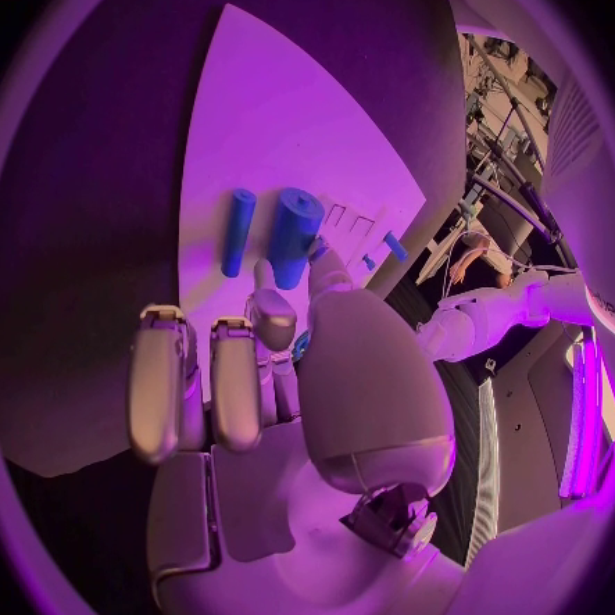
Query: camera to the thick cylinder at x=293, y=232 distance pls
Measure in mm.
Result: about 118 mm
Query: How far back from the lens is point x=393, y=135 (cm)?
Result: about 14.2 cm
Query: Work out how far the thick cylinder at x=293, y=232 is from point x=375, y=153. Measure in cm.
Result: about 10.9 cm
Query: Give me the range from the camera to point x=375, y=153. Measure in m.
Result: about 0.146 m
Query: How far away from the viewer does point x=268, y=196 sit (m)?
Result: about 0.119 m
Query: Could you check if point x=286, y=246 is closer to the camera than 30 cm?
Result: yes
